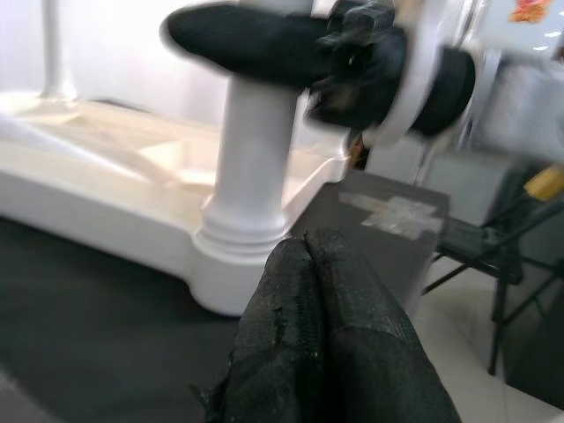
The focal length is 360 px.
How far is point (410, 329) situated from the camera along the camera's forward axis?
0.063 m

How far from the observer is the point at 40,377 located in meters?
0.173

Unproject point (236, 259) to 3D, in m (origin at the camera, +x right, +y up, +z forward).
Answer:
(-0.031, -0.031, 0.231)

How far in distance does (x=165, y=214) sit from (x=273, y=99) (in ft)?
0.410

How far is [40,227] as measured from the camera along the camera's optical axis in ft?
0.975

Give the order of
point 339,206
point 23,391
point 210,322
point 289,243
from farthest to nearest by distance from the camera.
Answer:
point 339,206 > point 210,322 > point 23,391 > point 289,243

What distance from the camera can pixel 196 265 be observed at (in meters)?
0.246

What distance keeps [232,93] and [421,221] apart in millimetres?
354

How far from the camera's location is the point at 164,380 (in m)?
0.183

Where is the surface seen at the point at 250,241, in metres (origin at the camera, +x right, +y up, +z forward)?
(-0.022, -0.020, 0.232)

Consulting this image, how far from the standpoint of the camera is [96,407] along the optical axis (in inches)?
6.42

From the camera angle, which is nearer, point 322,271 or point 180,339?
point 322,271

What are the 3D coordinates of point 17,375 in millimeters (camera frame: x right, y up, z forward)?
(-129, -80, 172)

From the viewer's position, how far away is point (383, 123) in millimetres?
183

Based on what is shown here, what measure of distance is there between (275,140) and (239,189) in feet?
0.126

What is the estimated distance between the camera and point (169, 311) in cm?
23.1

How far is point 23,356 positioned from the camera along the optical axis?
182 millimetres

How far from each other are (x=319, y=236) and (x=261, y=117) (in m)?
0.131

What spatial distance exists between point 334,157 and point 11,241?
39.4cm

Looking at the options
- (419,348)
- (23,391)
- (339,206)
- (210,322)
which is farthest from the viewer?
(339,206)

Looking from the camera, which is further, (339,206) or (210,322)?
(339,206)

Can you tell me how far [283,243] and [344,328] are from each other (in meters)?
0.031

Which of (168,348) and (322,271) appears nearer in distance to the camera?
(322,271)
